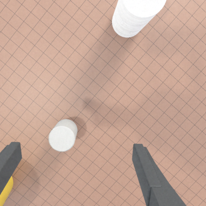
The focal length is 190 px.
The cylinder seen at (63, 135) appears at a camera distance of 0.223m.
In this image, the depth of the spot at pixel (173, 60) is roughly 0.264m.
The camera's distance to the spot at pixel (94, 4) comes out to 0.249m.
From the look of it, the spot at pixel (26, 38) is 0.248m from the camera.
The camera sees the spot at pixel (10, 15) at a depth of 0.244m.
